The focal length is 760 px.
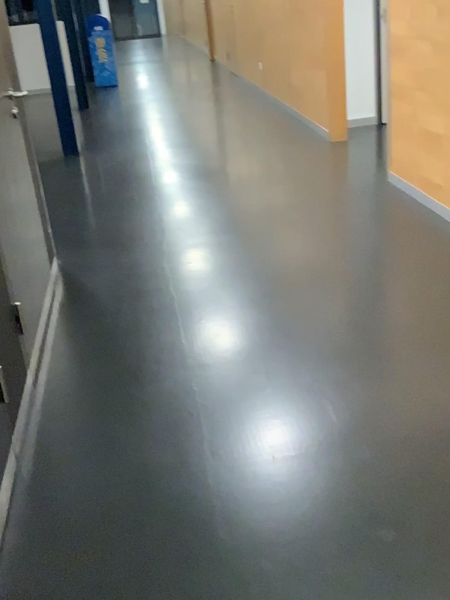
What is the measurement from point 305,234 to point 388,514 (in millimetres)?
2469

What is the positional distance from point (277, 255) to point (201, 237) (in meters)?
0.59

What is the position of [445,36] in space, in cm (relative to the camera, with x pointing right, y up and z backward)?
(118, 141, -405)

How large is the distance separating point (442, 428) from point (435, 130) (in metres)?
2.41

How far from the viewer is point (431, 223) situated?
4398 mm

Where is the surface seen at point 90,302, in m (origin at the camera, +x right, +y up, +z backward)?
(-0.67, -0.01, -3.78)

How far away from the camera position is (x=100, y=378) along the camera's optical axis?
3026mm

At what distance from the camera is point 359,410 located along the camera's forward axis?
2.63 meters

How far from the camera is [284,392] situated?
9.17 ft

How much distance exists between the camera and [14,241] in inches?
125

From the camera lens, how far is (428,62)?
434cm

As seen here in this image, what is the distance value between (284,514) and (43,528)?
696 mm

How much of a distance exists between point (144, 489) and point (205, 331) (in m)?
1.11

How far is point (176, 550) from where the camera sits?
2.07m

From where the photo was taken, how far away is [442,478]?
7.31 ft

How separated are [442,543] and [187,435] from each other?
937 millimetres

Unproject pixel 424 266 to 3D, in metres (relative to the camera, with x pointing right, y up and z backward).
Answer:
(0.99, 0.17, -3.76)

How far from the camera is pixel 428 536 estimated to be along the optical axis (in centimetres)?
201
